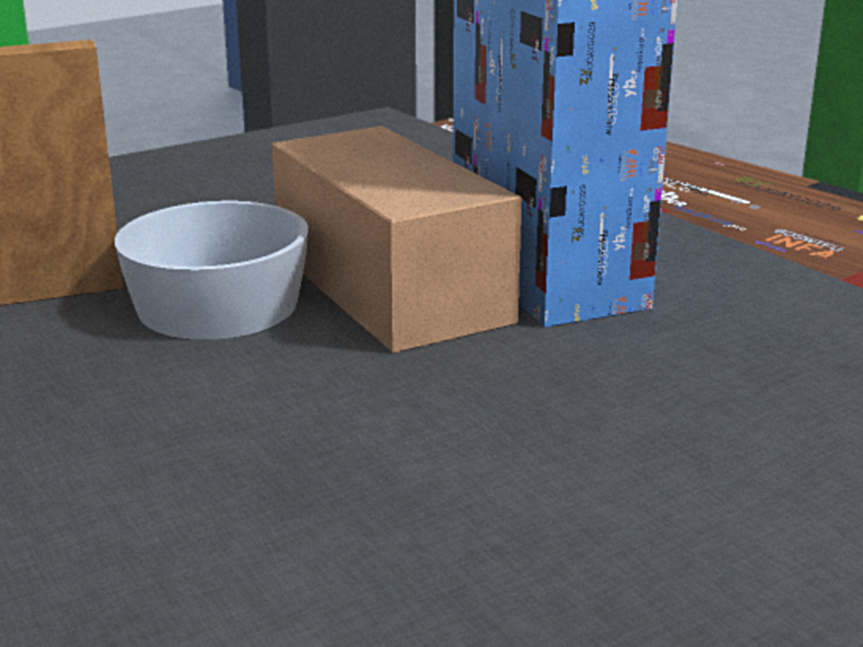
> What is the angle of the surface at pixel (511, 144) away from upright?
roughly 0 deg
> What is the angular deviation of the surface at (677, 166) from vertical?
roughly 90 deg
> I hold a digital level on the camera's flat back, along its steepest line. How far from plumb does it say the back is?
roughly 25 deg
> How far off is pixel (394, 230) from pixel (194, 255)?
roughly 12.9 cm
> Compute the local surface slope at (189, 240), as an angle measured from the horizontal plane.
roughly 79 deg
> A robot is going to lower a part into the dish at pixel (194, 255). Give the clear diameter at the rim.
roughly 7.6 cm
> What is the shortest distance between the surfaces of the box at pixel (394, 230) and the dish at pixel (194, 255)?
roughly 0.5 cm
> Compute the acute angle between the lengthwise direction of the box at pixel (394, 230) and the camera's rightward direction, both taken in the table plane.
roughly 61 deg
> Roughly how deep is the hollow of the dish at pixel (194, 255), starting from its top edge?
roughly 2.9 cm
